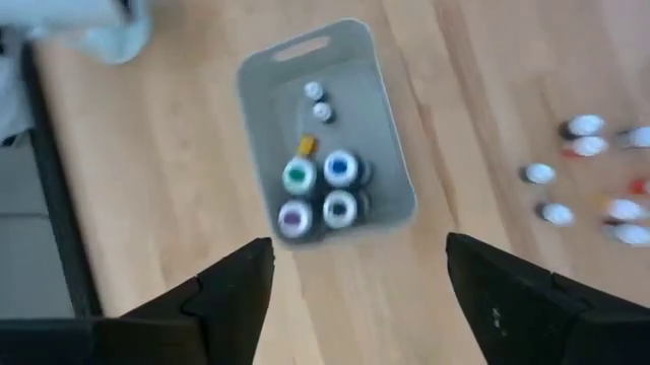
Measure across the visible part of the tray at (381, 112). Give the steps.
True size ~ 15.3 cm
Edges: (253, 155), (392, 117)
Size in the image = sqrt((392 - 253)**2 + (155 - 117)**2) = 144 px
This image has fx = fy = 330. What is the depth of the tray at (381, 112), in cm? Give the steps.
Depth = focal length * true size / size in the image = 330 * 15.3 / 144 = 35.1 cm
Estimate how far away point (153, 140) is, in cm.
42.9
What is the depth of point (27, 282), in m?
0.488
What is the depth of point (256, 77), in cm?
34.6
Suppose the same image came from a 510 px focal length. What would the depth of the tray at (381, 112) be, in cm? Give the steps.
Depth = focal length * true size / size in the image = 510 * 15.3 / 144 = 54.2 cm
